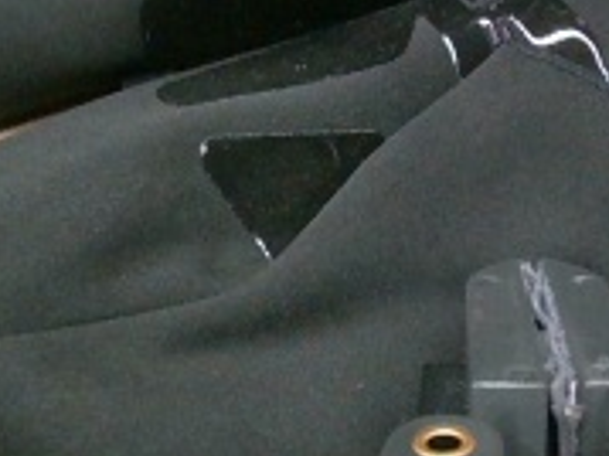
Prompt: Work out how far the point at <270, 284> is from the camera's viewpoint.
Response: 14.0cm

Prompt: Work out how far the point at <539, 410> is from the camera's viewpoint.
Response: 6.9cm

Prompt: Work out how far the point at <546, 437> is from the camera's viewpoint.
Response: 7.0cm

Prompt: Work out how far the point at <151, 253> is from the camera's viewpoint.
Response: 14.5cm

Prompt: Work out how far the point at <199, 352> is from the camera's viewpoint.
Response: 13.3cm

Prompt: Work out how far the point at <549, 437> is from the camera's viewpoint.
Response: 7.1cm

